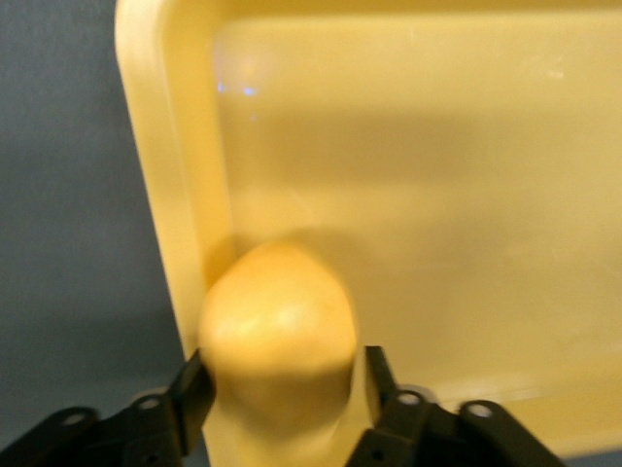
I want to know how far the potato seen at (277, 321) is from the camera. 0.131 m
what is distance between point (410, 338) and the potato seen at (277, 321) 0.114 m
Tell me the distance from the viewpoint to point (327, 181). 0.173 m
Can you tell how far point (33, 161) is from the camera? 0.153 m
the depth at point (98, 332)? 0.189 m
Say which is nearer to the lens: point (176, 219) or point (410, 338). point (176, 219)
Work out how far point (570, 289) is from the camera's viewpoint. 0.221 m
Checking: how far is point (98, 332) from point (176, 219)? 0.093 m
